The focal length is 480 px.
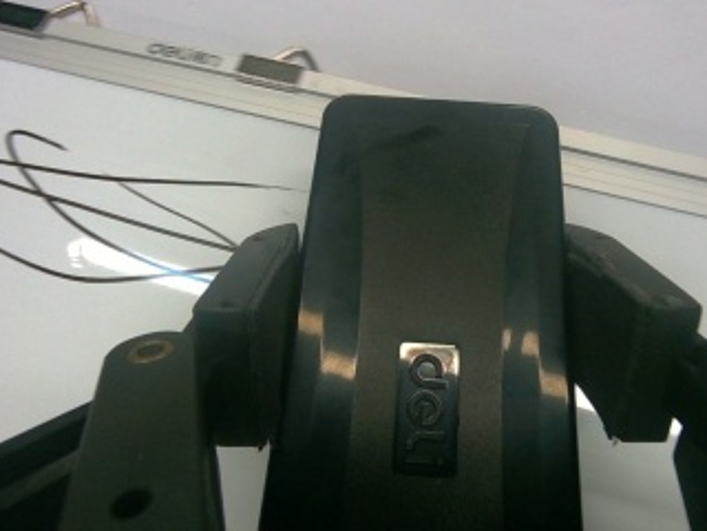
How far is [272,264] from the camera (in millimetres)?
82

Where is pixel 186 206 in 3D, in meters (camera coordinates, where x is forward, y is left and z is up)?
(0.130, 0.044, 0.016)

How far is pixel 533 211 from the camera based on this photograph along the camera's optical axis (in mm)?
82

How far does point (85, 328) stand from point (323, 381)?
0.248ft

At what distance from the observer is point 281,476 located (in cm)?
7.1

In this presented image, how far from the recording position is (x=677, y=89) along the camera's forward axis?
144 millimetres

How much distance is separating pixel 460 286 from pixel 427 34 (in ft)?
0.368

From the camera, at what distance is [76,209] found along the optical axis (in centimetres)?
13.2

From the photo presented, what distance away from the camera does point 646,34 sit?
0.502ft

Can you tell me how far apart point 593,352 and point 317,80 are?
0.103 meters

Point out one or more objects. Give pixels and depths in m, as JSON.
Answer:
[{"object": "dark marker lines", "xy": [65, 222], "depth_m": 0.131}, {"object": "black whiteboard eraser", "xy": [431, 290], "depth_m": 0.078}]

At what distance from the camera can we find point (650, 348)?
2.55 inches

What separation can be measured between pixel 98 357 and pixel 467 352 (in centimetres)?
9.0

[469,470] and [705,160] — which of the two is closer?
[469,470]

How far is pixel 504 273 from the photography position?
3.10 inches

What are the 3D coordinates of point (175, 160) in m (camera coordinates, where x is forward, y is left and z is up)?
(0.136, 0.048, 0.029)

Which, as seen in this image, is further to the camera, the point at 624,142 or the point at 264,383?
the point at 624,142

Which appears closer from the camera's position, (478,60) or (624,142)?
(624,142)
